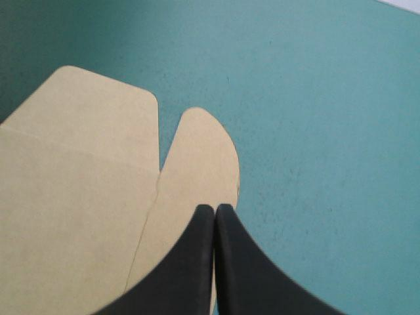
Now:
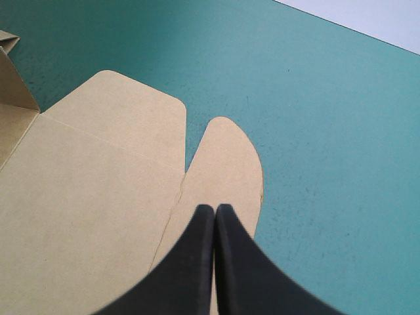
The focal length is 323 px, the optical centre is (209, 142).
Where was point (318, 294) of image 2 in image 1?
[303, 269]
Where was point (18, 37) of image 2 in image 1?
out of view
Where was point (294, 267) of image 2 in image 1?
[280, 247]
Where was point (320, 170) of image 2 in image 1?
[304, 148]
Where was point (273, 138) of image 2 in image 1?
[257, 120]
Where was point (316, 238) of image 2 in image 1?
[300, 217]
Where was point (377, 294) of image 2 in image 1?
[357, 262]
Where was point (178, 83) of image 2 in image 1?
[154, 69]
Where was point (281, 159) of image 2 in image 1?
[265, 141]
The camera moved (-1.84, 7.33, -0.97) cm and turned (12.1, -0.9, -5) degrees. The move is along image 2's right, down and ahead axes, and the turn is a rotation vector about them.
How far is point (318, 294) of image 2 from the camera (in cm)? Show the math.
Match in image 1: (303, 269)
Lens distortion: small
Without the rotation = (303, 269) rotated by (-12.1, 0.9, 5) degrees = (304, 367)
Shift in y = 367 - 294 = 73 px
Pixels from centre = 367 - 142 = 225 px
Depth = (focal length × move down - pixels from centre × move ahead) / shift = (323 × 7.33 - 225 × (-0.97)) / 73 = (2367.59 - (-218.25)) / 73 = 2585.84 / 73 = 35.4 cm
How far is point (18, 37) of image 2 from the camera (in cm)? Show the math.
Match in image 1: out of view, so can't triangulate
Depth by eye ≈ 44.3 cm
